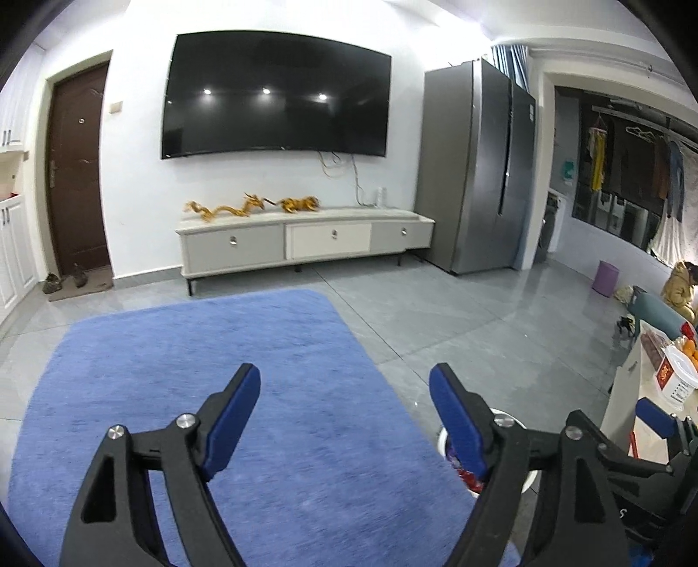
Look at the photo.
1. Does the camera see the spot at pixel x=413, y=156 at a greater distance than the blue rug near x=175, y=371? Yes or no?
yes
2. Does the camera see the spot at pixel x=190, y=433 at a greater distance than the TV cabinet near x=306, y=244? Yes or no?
no
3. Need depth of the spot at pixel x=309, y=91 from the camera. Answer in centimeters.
approx. 137.5 cm
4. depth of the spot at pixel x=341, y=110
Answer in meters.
approx. 1.528 m
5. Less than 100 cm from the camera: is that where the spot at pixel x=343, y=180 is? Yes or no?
no
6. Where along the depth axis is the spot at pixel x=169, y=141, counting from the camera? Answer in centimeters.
approx. 114.1 cm
